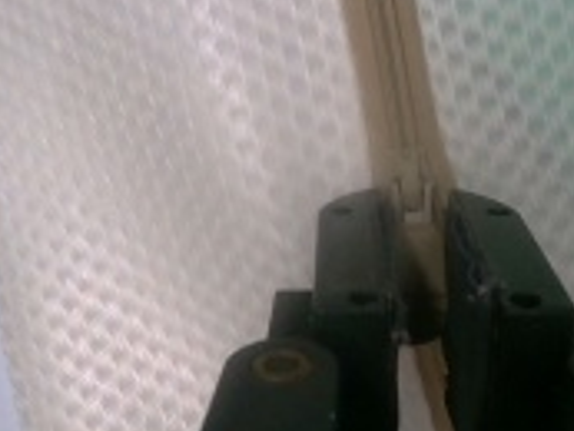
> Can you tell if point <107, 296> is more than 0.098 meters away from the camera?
yes
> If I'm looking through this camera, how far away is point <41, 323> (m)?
0.139
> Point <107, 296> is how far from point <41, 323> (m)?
0.013
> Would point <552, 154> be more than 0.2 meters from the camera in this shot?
no
